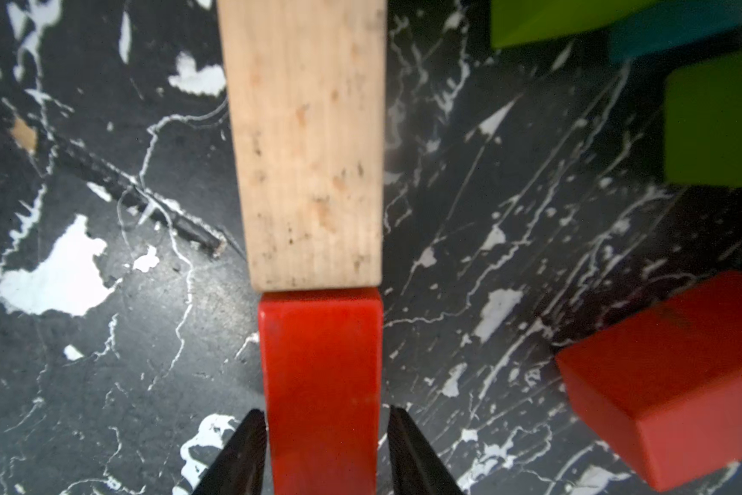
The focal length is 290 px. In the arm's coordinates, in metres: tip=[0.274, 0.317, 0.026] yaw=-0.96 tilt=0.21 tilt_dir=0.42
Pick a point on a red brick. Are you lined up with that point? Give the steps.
Red brick: pixel (320, 377)
Spot straight below the gripper: (332, 424)
Error right in the image: about -0.004 m
Error up in the image: about 0.028 m
Image right, in the arm's axes = (cos(yaw), sin(yaw)) = (cos(-0.96), sin(-0.96)) = (0.574, -0.819)
Image up, in the arm's axes = (-sin(yaw), cos(yaw)) = (0.819, 0.574)
Move = error right * image right + error up * image up = -0.004 * (0.574, -0.819) + 0.028 * (0.819, 0.574) = (0.021, 0.019) m
New position = tip + move = (0.274, 0.317) + (0.021, 0.019) = (0.295, 0.336) m
Length of the move = sqrt(0.021^2 + 0.019^2) = 0.028 m
Lined up (within 0.02 m)? 0.028 >= 0.02, so no
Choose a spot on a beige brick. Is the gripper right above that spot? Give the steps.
Beige brick: pixel (311, 146)
Spot straight below the gripper: (332, 424)
Error right in the image: about -0.005 m
Error up in the image: about 0.079 m
Image right, in the arm's axes = (cos(yaw), sin(yaw)) = (cos(-0.96), sin(-0.96)) = (0.574, -0.819)
Image up, in the arm's axes = (-sin(yaw), cos(yaw)) = (0.819, 0.574)
Move = error right * image right + error up * image up = -0.005 * (0.574, -0.819) + 0.079 * (0.819, 0.574) = (0.062, 0.049) m
New position = tip + move = (0.274, 0.317) + (0.062, 0.049) = (0.336, 0.366) m
Length of the move = sqrt(0.062^2 + 0.049^2) = 0.079 m
Lined up (within 0.02 m)? 0.079 >= 0.02, so no
